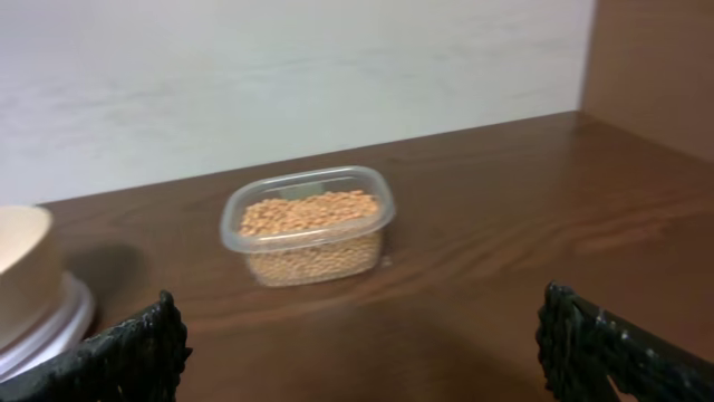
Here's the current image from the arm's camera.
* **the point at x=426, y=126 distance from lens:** 64 cm
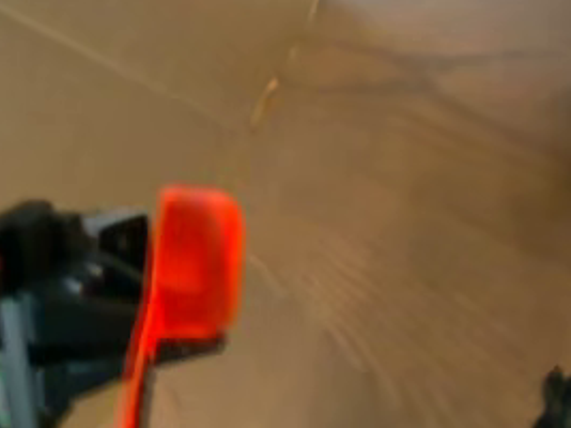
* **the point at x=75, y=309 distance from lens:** 28 cm
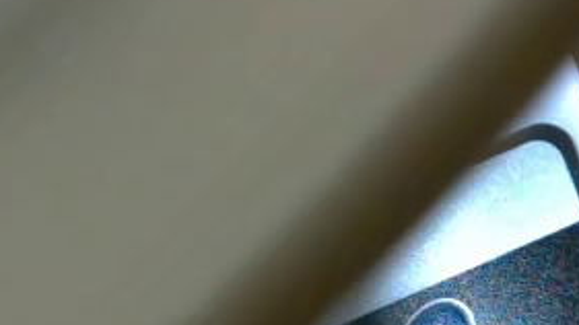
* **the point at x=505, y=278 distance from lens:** 10 cm
